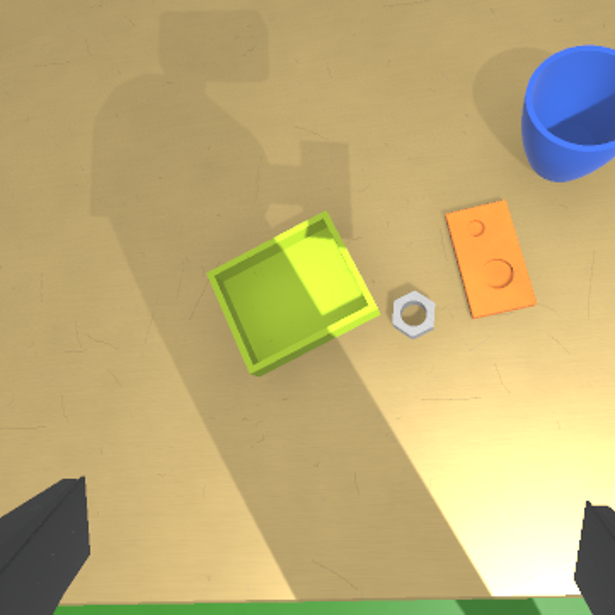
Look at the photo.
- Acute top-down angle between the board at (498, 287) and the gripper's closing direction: 76°
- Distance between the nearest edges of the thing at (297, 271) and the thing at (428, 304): 0.9 centimeters
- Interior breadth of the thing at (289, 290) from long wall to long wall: 6.7 centimeters
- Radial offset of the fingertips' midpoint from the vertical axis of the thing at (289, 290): 12.2 centimeters
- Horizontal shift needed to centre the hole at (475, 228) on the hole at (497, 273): 3.3 centimeters
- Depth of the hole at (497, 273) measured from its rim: 0.4 centimeters
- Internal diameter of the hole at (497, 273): 2.0 centimeters
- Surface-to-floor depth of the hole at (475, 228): 0.3 centimeters
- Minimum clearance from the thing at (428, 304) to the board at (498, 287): 2.1 centimeters
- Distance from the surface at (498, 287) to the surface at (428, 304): 4.7 centimeters
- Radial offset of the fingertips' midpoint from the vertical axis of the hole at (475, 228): 15.4 centimeters
